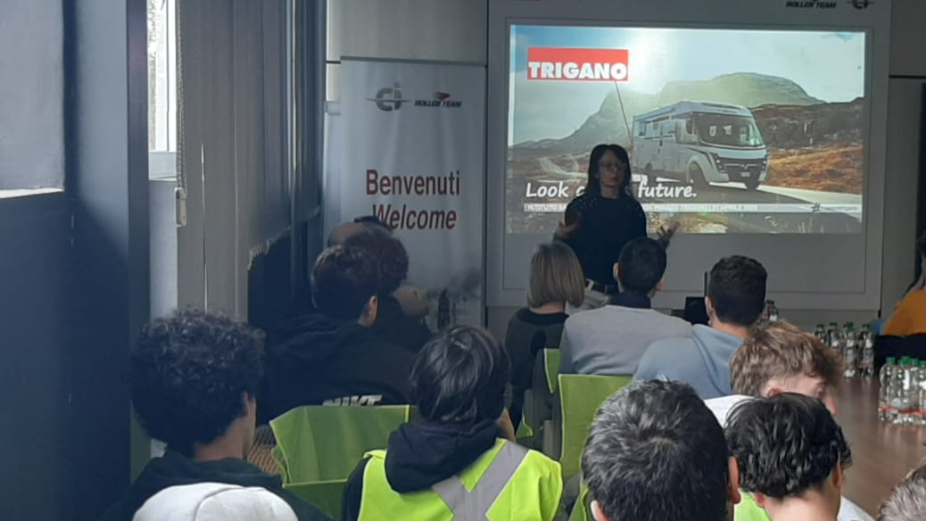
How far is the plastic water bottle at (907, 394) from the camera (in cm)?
443.0
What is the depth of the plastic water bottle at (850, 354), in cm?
537.9
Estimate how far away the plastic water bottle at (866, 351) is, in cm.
534.8
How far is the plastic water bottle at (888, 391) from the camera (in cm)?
447.7
